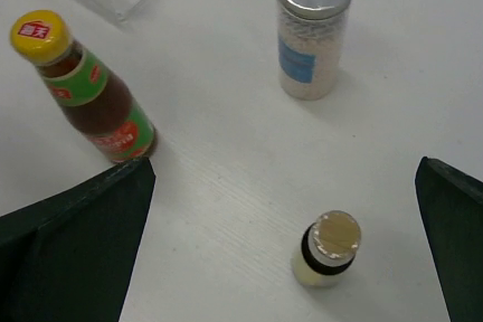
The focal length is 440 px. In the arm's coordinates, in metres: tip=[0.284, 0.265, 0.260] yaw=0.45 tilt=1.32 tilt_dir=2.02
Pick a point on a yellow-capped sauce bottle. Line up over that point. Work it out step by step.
Yellow-capped sauce bottle: at (97, 103)
Spot straight below the gripper: (283, 261)
Error right in the picture ~ -0.135 m
Error up in the picture ~ 0.094 m
Picture right, in the arm's axes = (cos(yaw), sin(yaw)) = (cos(0.45), sin(0.45)) = (0.900, 0.435)
Picture up, in the arm's axes = (-sin(yaw), cos(yaw)) = (-0.435, 0.900)
Move = error right * picture right + error up * picture up = -0.135 * (0.900, 0.435) + 0.094 * (-0.435, 0.900) = (-0.162, 0.026) m
Goal = tip + move = (0.284, 0.265) + (-0.162, 0.026) = (0.122, 0.291) m
Length of the move = sqrt((-0.162)**2 + 0.026**2) = 0.164 m
Lined up already (within 0.02 m)? 0.164 >= 0.02, so no
